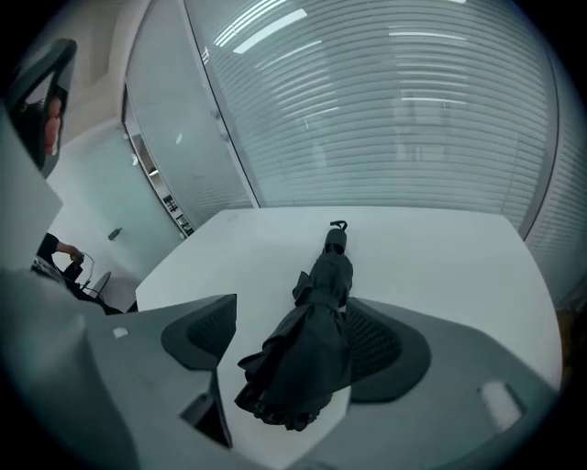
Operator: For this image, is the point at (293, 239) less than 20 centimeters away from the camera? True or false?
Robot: False.
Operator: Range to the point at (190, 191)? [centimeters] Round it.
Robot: 87
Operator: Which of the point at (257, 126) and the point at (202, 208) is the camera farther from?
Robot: point at (202, 208)
